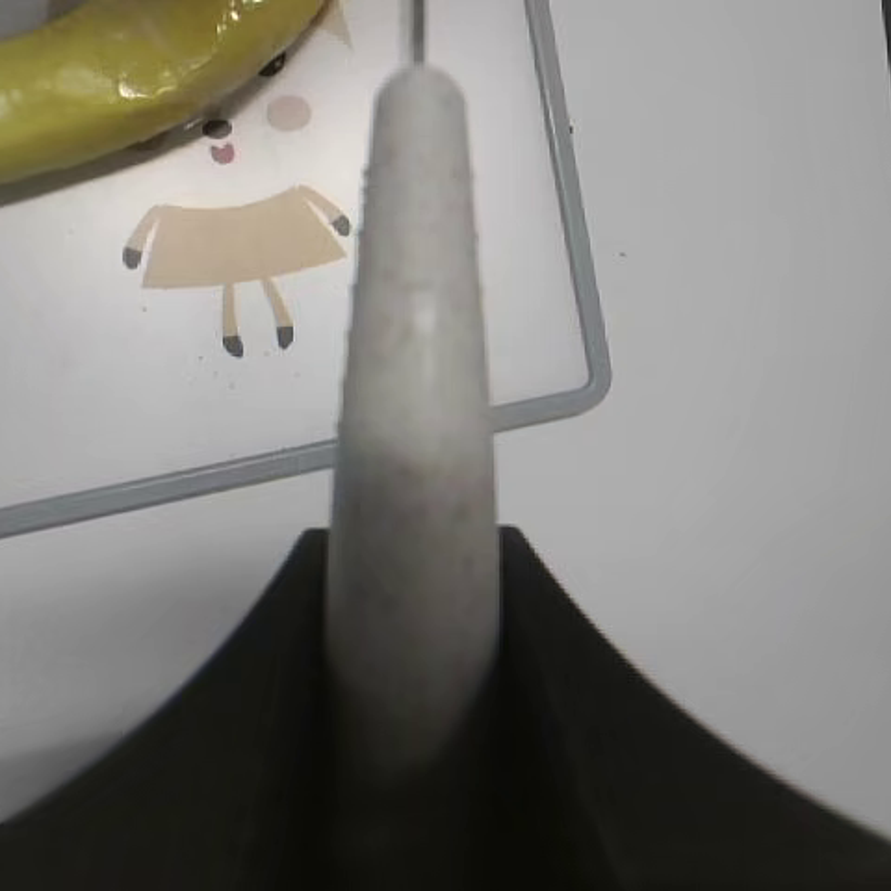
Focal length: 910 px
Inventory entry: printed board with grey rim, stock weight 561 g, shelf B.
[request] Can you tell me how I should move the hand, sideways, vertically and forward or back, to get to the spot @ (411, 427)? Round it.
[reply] 0 centimetres to the left, 4 centimetres up and 2 centimetres back
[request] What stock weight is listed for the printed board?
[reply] The listed stock weight is 561 g.
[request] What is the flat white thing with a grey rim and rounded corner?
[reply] It looks like a board or tray with a cartoon character printed on it.
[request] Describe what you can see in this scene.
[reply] A long, pale, tapered part with a thin rod at its tip rises from a black base in the middle of the view. Behind it, a white board with a grey rim and a cartoon picture rests on a plain pale surface. A shiny, curved yellow object is partly in view at the top left.
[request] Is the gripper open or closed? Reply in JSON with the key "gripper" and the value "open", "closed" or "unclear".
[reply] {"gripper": "unclear"}
